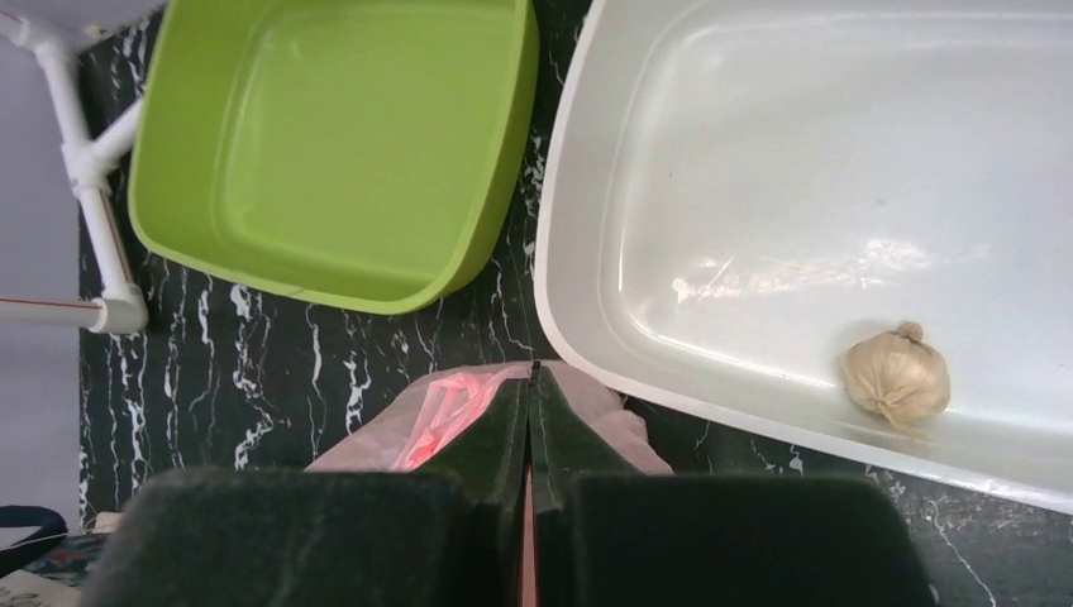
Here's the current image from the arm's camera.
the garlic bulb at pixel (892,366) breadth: 4.5 centimetres
